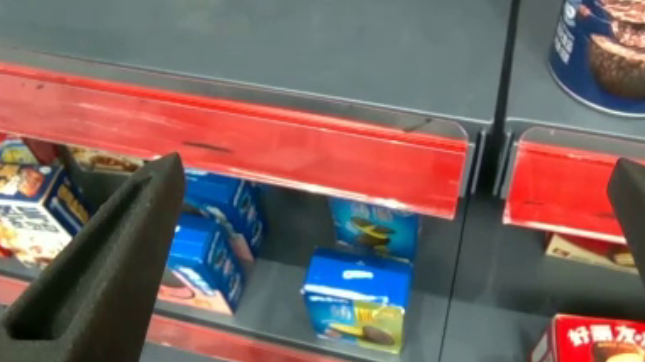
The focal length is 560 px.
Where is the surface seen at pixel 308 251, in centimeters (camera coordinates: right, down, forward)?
(-1.5, 8.4, 66.2)

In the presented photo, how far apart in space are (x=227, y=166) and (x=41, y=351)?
0.726ft

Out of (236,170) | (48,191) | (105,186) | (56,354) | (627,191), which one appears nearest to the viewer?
(56,354)

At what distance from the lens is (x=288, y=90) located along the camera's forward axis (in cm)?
27.5

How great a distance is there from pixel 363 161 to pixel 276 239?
420mm

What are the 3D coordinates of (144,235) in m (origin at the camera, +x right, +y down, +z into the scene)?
(-0.032, 0.010, 0.103)

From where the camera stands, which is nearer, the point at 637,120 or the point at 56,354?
the point at 56,354

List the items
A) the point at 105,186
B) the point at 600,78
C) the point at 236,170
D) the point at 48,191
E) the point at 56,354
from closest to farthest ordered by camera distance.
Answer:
the point at 56,354 < the point at 600,78 < the point at 236,170 < the point at 48,191 < the point at 105,186

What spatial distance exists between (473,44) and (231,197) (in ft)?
1.147

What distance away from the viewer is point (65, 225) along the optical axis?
59.6 centimetres

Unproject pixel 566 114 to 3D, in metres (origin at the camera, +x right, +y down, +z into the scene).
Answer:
(0.114, -0.031, 0.252)

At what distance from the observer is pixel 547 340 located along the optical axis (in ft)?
1.664

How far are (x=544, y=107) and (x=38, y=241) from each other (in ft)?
1.843

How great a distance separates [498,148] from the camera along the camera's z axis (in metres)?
0.266

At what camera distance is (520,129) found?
25.4 centimetres

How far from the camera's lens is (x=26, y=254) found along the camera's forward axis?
0.664 meters

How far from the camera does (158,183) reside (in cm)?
11.1

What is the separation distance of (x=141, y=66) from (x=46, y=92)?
53 mm

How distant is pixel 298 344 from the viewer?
608 mm

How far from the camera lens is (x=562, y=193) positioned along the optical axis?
245 millimetres

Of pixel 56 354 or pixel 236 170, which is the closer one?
pixel 56 354

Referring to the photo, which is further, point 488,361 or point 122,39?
point 488,361

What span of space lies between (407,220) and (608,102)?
0.340 meters
